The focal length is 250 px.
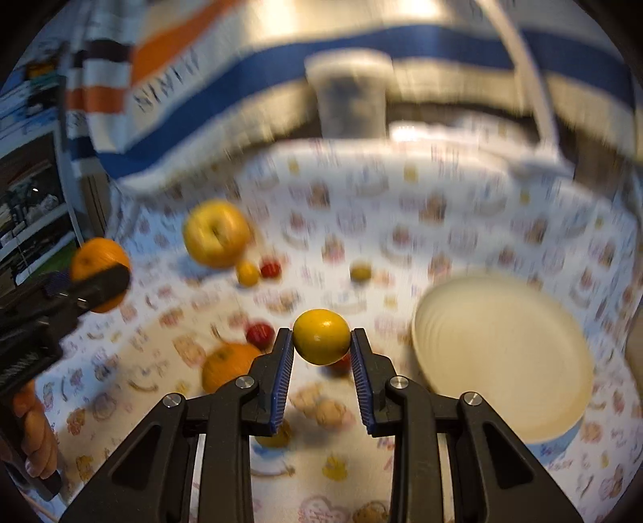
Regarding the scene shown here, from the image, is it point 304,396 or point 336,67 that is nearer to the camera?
point 304,396

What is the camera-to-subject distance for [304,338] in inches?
4.51

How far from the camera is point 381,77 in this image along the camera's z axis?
20.7 centimetres

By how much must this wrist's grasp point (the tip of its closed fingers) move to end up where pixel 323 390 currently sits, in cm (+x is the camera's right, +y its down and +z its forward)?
(0.0, 5.1, 3.9)

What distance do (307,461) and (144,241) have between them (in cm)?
49.7

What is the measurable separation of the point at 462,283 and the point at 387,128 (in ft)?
0.67

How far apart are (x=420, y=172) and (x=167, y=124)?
340 millimetres

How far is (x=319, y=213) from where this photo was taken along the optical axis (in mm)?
298

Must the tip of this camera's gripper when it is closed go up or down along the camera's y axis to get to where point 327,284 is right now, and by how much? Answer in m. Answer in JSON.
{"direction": "up", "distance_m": 0.021}

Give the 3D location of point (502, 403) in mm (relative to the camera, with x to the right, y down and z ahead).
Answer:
(137, 100, 129)

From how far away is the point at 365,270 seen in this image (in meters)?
0.27

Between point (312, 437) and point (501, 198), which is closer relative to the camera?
point (312, 437)

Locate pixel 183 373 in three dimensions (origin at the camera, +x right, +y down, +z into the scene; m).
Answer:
(-0.120, 0.088, 0.177)

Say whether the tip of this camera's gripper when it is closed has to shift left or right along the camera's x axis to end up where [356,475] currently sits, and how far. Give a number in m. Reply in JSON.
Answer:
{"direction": "right", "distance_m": 0.020}

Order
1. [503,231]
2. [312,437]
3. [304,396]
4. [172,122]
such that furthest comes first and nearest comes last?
1. [172,122]
2. [503,231]
3. [304,396]
4. [312,437]

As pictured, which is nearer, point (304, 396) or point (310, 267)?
point (304, 396)

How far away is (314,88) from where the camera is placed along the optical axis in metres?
0.24

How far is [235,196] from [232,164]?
0.156ft

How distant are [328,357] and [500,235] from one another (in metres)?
0.24

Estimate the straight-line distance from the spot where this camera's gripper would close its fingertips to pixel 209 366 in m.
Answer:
0.08

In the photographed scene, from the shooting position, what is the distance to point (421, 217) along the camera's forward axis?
9.94 inches

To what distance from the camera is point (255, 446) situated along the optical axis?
12.9 centimetres

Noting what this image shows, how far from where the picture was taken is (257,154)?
282 mm

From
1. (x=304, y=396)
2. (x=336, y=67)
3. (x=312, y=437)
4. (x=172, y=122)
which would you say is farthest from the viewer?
(x=172, y=122)

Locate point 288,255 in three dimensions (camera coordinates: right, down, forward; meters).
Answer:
(-0.044, -0.021, 0.328)

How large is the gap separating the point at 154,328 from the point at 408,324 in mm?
265

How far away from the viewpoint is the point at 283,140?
11.02 inches
